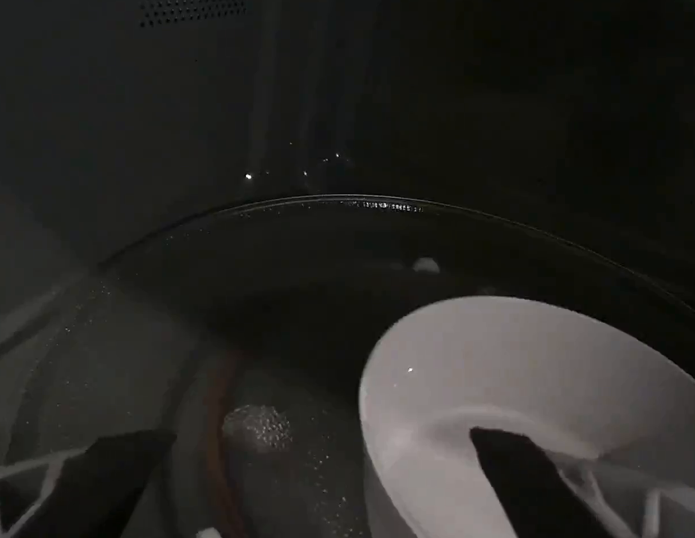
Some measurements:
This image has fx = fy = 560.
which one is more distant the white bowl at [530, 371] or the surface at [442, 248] surface at [442, 248]
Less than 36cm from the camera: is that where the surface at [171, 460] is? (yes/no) yes
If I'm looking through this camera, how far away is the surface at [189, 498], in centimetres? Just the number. 16.4
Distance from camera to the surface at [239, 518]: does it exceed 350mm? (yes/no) no
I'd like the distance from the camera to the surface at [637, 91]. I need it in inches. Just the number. 11.6
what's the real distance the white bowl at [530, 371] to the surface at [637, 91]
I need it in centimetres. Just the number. 18.5
